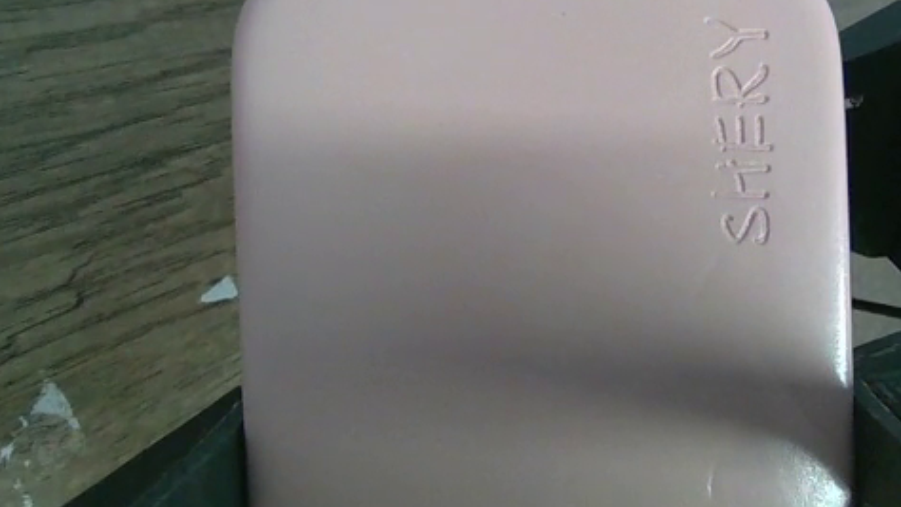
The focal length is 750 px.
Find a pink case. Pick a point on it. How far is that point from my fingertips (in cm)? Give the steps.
Where the fingertips would meet: pixel (563, 427), depth ≈ 9.5 cm
Pink case: pixel (540, 179), depth ≈ 7.7 cm
Ahead = object depth - fingertip depth = 7.7 - 9.5 = -1.8 cm
Right of the fingertips ≈ -0.2 cm
Down from the fingertips ≈ -3.2 cm
Distance = sqrt(ahead^2 + right^2 + down^2) = sqrt((-1.8)^2 + (-0.2)^2 + (-3.2)^2) = 3.7 cm
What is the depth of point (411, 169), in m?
0.077
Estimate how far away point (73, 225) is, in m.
0.152
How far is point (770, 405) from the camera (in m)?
0.078
